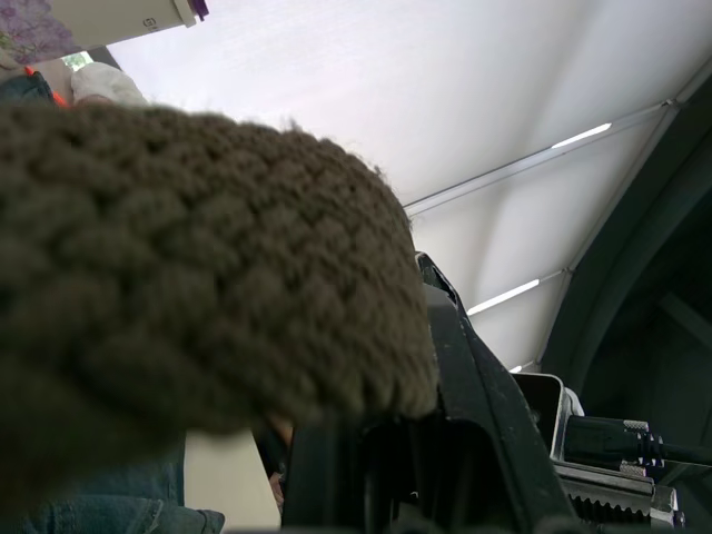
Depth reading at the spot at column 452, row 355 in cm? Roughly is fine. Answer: Approximately 7 centimetres.
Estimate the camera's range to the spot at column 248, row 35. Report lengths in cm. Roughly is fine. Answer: Approximately 83 centimetres.
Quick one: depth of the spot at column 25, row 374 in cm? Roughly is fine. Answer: Approximately 4 centimetres.
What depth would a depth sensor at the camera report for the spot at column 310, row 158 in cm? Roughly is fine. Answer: Approximately 6 centimetres.
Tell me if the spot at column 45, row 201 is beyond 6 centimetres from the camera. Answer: Nope.
